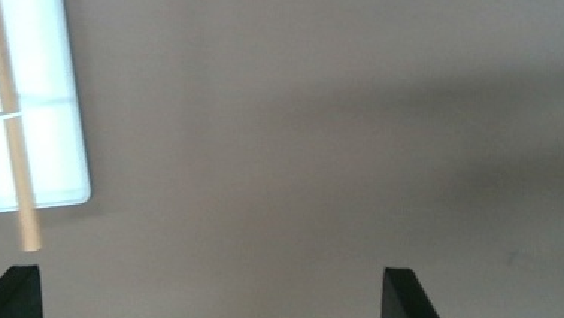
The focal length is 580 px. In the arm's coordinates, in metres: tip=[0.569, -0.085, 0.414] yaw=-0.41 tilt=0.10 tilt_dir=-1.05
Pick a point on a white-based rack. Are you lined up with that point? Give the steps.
White-based rack: at (42, 41)
Spot straight below the gripper: (204, 86)
Error right in the image ≈ -0.151 m
Error up in the image ≈ 0.049 m
Image right, in the arm's axes = (cos(yaw), sin(yaw)) = (cos(-0.41), sin(-0.41)) = (0.917, -0.399)
Image up, in the arm's axes = (-sin(yaw), cos(yaw)) = (0.399, 0.917)
Move = error right × image right + error up × image up = -0.151 × (0.917, -0.399) + 0.049 × (0.399, 0.917) = (-0.119, 0.105) m
Goal = tip + move = (0.569, -0.085) + (-0.119, 0.105) = (0.450, 0.020) m
Distance to move = √((-0.119)² + 0.105²) = 0.159 m
Lined up (within 0.02 m)? 0.159 ≥ 0.02, so no
